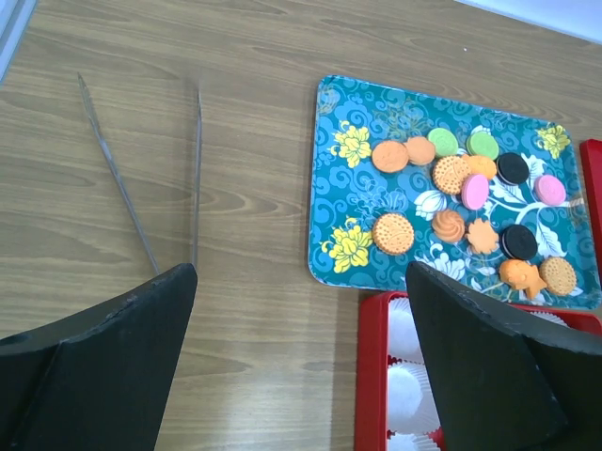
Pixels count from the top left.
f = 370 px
If the gripper moved sideways into the round dotted cookie at pixel x=557, y=272, which side of the gripper, right or left, would lead into the contact, as the camera sees it? right
Suppose the image were accidentally flipped horizontally. Would the round orange cookie at pixel x=450, y=173 then show up to the right or left of the round dotted cookie at pixel x=557, y=272? right
Treating the image as a 2D array with row 0 at the bottom, is the round dotted cookie at pixel x=557, y=272 in a higher-numbered row than the round orange cookie at pixel x=450, y=173? no
Would the round orange cookie at pixel x=450, y=173 have to move rightward in the picture to reach its centre? no
